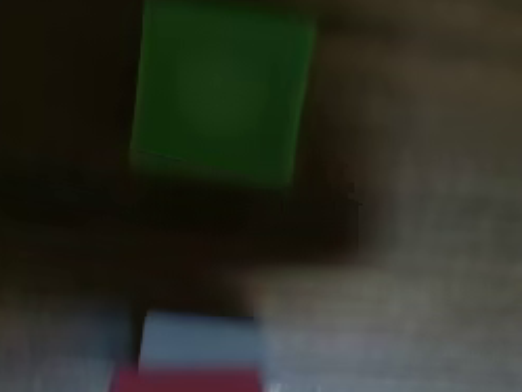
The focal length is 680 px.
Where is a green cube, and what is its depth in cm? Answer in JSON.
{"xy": [227, 49], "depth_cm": 10.1}
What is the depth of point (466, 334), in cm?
14.9
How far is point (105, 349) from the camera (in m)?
0.145
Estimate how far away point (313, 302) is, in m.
0.144
